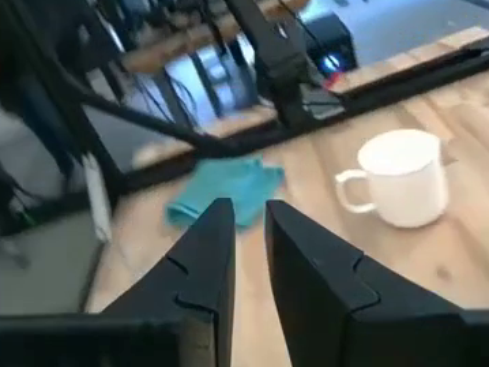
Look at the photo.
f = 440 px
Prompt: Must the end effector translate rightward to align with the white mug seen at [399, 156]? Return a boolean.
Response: True

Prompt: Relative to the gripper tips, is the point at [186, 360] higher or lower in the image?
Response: Lower.

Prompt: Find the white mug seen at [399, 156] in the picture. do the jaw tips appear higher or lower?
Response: Lower.

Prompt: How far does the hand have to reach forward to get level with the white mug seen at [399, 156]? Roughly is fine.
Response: 364 mm.

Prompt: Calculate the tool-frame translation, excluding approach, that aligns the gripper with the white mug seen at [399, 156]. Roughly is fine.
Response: 193 mm right, 134 mm down.

